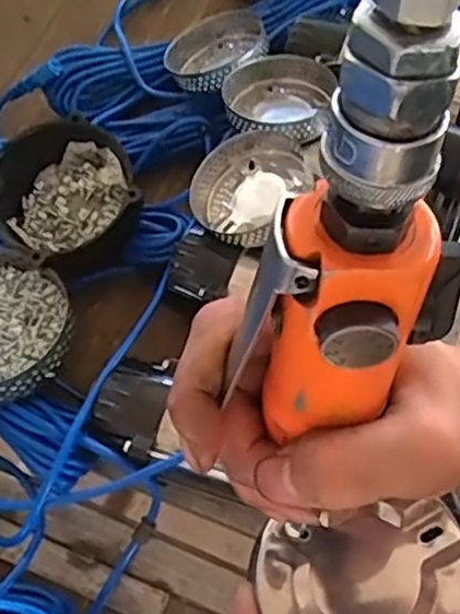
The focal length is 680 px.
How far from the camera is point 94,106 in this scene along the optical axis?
0.746 meters

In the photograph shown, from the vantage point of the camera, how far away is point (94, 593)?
23.32 inches

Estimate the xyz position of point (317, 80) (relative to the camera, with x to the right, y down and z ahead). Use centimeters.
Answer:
(8.7, -22.2, 65.6)

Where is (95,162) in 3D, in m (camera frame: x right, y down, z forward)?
(-0.126, -0.140, 0.678)

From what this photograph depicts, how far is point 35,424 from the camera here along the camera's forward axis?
0.598m

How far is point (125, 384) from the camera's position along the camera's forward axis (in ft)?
1.879

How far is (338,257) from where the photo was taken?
0.480 ft

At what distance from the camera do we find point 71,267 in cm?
67.6

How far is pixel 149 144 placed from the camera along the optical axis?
0.728 meters

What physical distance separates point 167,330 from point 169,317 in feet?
0.041

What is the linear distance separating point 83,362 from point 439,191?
373mm

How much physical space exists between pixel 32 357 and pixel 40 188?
0.174 meters

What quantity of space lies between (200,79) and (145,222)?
156mm

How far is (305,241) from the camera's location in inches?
5.87

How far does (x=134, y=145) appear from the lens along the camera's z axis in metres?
0.729

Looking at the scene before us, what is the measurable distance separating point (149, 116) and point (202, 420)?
577 mm

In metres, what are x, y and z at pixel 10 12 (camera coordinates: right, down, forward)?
(-0.259, -0.356, 0.861)

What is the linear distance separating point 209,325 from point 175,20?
29.52 inches
